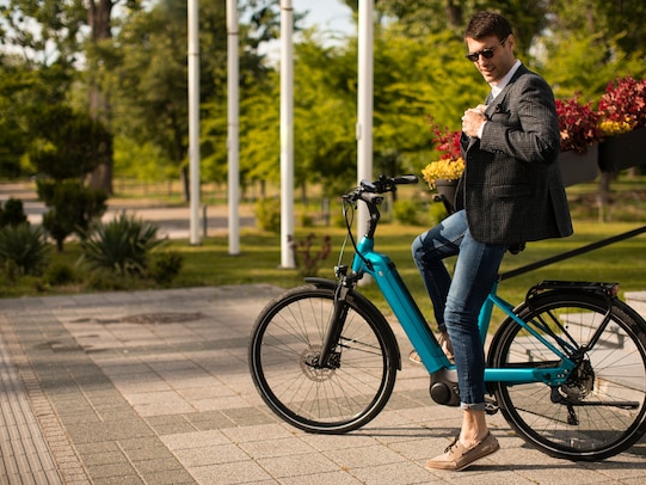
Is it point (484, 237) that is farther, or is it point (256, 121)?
point (256, 121)

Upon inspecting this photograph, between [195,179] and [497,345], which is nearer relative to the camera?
[497,345]

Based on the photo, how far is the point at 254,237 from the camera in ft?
77.7

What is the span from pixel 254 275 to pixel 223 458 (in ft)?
31.1

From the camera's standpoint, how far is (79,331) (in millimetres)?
9705

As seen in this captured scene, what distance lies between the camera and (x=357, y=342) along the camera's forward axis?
5.56m

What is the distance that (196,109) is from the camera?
20214mm

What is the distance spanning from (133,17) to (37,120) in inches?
1180

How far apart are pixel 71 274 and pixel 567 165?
8.29 m

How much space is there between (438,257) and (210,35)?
4052cm

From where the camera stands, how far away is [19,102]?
18117mm

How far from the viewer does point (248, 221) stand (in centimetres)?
3078

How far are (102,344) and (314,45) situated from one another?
2169cm

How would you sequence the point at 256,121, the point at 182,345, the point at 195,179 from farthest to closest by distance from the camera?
the point at 256,121 > the point at 195,179 > the point at 182,345

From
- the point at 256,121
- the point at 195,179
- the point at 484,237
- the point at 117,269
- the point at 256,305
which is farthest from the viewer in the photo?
the point at 256,121

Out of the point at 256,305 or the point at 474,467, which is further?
the point at 256,305

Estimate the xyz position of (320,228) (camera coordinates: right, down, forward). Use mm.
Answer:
(-64, -369, 26954)

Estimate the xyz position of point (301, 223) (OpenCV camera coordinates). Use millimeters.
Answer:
(-597, -514, 27893)

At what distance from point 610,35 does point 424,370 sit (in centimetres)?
3104

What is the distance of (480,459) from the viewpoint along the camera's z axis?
17.0ft

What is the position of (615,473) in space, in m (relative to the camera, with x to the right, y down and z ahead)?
(1.44, 1.13, 4.92)

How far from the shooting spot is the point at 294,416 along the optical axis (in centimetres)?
575

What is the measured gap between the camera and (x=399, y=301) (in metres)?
5.37
